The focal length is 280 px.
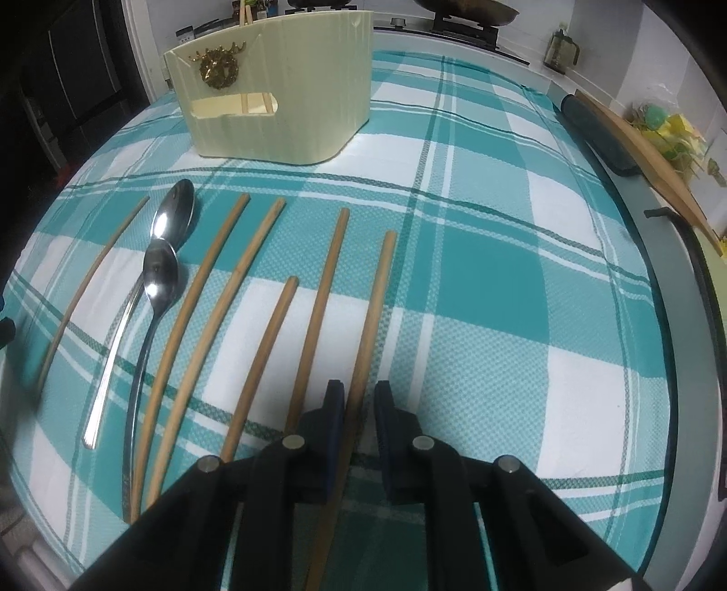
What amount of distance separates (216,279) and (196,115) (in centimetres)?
16.3

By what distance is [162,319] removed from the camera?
139mm

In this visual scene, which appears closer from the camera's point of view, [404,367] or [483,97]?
[404,367]

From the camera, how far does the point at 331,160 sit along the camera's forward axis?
19.9 centimetres

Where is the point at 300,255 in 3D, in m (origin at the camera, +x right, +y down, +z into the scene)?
(-0.034, -0.034, 0.157)

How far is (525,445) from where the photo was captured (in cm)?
11.1

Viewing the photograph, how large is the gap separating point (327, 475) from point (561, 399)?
0.13 metres

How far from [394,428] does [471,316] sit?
0.08 m

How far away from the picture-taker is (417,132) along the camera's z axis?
22.1cm

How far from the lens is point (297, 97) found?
14.2 cm

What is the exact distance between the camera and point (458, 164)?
0.20 m

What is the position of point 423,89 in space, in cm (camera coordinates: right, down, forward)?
(8.9, -31.0, 28.5)

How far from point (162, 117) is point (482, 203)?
0.50 m

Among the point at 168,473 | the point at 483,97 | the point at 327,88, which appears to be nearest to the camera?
the point at 168,473

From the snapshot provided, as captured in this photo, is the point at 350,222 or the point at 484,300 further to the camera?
the point at 350,222

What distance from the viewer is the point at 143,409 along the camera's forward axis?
115 mm

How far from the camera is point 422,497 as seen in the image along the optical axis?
0.06m

